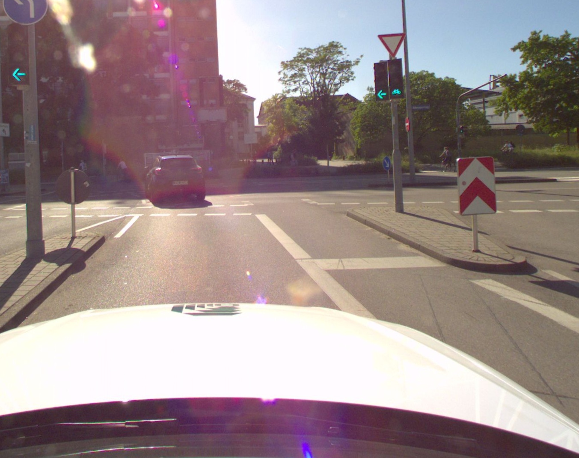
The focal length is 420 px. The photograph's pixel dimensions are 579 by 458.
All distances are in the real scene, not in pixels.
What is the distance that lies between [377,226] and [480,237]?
1788 millimetres

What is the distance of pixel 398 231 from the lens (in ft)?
24.9

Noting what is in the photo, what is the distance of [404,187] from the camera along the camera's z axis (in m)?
17.1

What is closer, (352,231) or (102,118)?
(352,231)

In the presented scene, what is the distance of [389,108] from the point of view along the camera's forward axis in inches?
1463

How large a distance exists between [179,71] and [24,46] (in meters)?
67.1

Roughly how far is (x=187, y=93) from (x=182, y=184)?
2338 inches

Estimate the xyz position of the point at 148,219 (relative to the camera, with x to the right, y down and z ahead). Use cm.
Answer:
(-329, -17, 935)

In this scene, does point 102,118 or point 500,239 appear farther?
point 102,118

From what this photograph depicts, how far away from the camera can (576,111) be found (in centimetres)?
3976

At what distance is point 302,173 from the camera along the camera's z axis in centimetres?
3208

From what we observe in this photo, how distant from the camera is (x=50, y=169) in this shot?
148 feet

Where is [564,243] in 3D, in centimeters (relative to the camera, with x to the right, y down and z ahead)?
(397, 12, 742)

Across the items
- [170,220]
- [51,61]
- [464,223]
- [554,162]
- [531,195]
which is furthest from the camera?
[51,61]

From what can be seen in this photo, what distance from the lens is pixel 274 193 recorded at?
15288 mm

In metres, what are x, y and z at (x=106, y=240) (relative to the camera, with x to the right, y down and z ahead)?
(-3.20, 0.25, 6.93)

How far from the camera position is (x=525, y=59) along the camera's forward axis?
46722 mm

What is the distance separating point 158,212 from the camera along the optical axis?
10.4 meters

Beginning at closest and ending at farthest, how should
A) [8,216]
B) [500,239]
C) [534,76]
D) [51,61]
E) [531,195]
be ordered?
[500,239], [8,216], [531,195], [51,61], [534,76]

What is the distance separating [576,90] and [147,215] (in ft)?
140

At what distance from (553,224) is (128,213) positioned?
9.01 metres

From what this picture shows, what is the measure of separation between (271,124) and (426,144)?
93.6 feet

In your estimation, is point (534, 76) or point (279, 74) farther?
point (279, 74)
